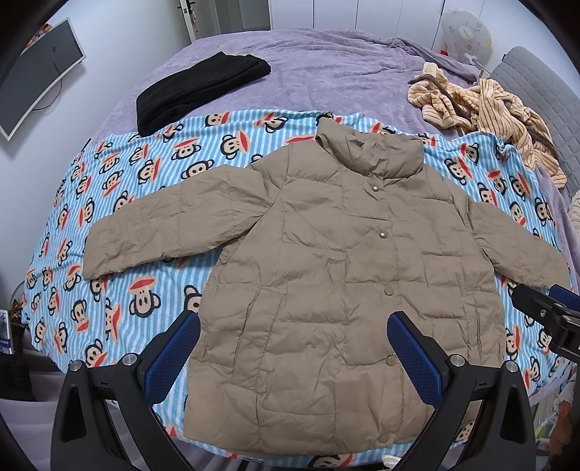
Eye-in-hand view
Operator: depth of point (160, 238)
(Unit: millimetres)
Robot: Around 348 millimeters.
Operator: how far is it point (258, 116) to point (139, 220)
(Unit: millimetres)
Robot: Around 369 millimeters.
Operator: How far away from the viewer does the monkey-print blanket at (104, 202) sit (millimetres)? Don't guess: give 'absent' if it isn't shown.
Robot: Around 413 millimeters.
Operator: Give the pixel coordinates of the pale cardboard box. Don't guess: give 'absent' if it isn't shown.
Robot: absent
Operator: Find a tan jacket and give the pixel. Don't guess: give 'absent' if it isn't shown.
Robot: (348, 283)
